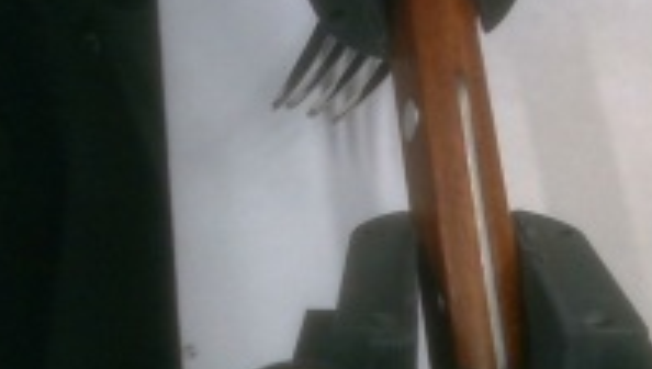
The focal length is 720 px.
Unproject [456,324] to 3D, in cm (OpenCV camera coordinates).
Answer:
(1.5, 1.6, 8.1)

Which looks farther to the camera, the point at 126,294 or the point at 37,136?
the point at 37,136

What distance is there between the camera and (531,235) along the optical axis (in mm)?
87

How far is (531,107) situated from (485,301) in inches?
3.40

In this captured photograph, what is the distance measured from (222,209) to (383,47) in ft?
0.204

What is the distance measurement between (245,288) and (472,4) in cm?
8.5

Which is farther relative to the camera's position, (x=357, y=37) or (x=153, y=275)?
(x=153, y=275)

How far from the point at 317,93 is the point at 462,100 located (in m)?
0.082

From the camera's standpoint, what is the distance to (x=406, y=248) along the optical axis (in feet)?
0.292

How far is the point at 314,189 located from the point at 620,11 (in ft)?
0.266

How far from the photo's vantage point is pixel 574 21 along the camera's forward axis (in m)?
0.162

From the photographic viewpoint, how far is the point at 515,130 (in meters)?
0.156

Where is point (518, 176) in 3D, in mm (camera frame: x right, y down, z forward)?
(42, -2, 153)

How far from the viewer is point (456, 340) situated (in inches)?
3.19

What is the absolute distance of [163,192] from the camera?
0.589 ft

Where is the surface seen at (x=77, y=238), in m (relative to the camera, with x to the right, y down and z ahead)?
(-0.061, 0.014, 0.185)

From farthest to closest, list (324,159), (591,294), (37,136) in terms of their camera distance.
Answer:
(37,136) → (324,159) → (591,294)

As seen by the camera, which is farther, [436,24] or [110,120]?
[110,120]

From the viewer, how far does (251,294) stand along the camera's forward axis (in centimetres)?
15.5

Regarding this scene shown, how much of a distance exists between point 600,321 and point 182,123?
12.1cm

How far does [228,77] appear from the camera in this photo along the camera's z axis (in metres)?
0.172

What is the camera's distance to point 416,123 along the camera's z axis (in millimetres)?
90

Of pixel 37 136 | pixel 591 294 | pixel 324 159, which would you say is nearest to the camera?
pixel 591 294
